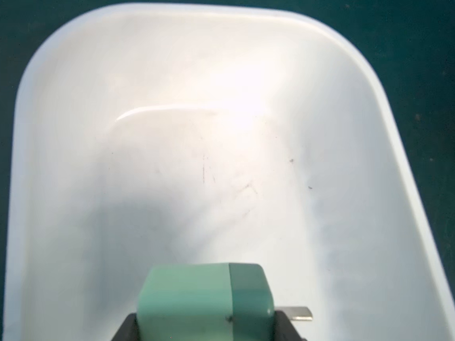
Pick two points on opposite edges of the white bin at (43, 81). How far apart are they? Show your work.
Actual size ≈ 16.2 cm
Edge pixels: (10, 193), (418, 193)
Size in pixels = 418 − 10 = 408 px
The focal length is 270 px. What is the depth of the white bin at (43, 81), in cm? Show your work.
Depth = focal length × actual size / size in pixels = 270 × 16.2 / 408 = 10.7 cm
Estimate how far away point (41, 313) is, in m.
0.091
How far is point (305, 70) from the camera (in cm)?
15.0
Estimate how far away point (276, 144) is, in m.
0.180
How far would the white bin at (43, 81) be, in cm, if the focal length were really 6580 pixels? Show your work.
Depth = focal length × actual size / size in pixels = 6580 × 16.2 / 408 = 261.3 cm
